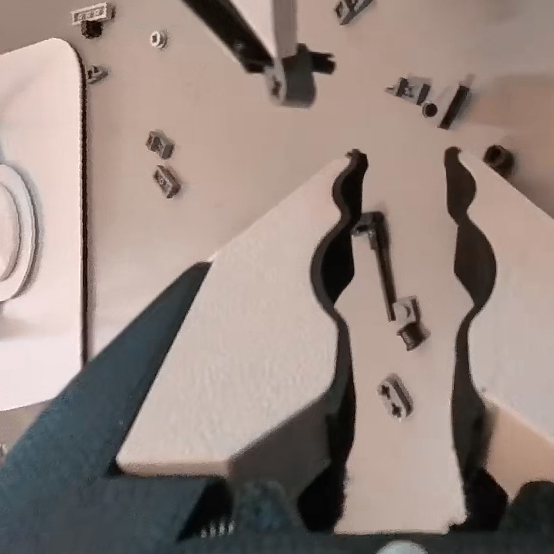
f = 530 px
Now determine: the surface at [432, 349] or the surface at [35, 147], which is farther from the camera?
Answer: The surface at [35, 147].
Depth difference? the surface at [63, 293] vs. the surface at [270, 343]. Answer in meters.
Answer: Approximately 0.261 m.
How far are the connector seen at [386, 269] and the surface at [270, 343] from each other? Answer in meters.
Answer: Approximately 0.118 m.
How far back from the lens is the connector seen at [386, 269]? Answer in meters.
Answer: Approximately 0.192 m.
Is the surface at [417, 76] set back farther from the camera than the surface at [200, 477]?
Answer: Yep.
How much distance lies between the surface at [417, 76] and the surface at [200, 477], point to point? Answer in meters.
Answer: Approximately 0.156 m.
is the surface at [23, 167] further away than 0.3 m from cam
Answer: Yep.
